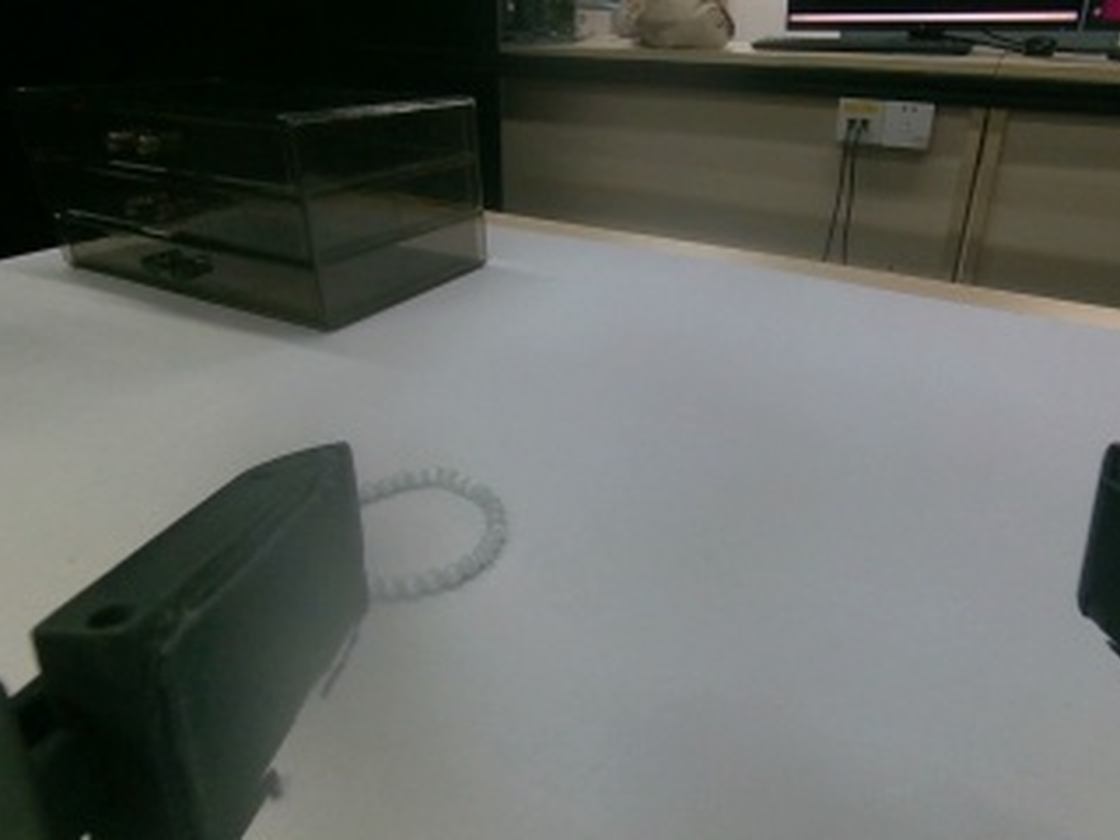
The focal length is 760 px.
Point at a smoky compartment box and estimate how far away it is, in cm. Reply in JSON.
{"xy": [281, 201], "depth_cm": 36.3}
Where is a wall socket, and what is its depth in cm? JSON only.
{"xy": [894, 120], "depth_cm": 137.1}
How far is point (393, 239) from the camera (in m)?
0.41
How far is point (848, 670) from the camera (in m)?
0.20
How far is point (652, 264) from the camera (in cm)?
48.9
